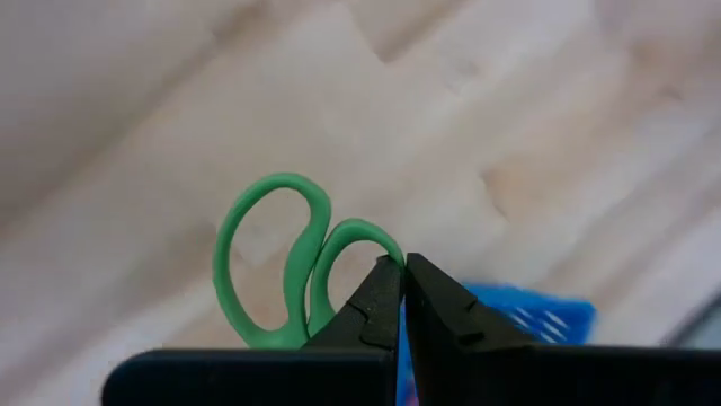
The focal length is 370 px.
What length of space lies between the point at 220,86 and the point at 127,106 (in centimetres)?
4.5

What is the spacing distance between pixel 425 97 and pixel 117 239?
0.18 m

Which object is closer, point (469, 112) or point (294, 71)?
point (294, 71)

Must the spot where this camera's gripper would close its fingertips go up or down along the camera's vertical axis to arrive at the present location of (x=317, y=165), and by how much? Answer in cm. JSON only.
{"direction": "up", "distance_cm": 4.2}

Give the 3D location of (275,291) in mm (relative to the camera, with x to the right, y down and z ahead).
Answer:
(-52, 50, 214)

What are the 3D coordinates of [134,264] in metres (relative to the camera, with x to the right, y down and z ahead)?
(-0.122, 0.031, 0.193)

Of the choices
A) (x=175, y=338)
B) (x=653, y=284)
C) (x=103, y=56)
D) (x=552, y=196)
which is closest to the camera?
(x=103, y=56)

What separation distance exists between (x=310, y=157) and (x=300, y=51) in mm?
55

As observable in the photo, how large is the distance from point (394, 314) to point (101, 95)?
0.18m

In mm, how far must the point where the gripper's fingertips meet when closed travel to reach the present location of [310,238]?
28

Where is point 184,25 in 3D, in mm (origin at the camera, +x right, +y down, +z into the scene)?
(-87, -88, 176)

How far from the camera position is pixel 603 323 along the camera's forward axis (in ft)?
0.92

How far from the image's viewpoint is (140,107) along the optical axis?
0.18m

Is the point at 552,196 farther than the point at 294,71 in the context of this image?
Yes

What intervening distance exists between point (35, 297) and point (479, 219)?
25.1cm

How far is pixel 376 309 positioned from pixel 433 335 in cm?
1.2

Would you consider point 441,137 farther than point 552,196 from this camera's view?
No

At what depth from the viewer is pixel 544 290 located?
260 mm

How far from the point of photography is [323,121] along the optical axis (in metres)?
0.20

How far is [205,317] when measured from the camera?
0.21 meters

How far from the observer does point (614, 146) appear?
0.25m

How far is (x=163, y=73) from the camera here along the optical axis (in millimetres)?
178

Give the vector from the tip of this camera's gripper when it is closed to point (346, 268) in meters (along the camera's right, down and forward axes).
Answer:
(-0.021, 0.018, 0.112)

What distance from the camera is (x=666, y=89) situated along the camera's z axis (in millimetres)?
250

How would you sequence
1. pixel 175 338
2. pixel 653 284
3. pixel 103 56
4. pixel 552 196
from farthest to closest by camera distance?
pixel 653 284 > pixel 552 196 > pixel 175 338 > pixel 103 56

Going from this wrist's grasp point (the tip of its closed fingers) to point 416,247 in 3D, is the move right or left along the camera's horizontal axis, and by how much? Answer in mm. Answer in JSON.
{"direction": "right", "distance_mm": 23}

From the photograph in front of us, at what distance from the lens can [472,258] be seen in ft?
0.79
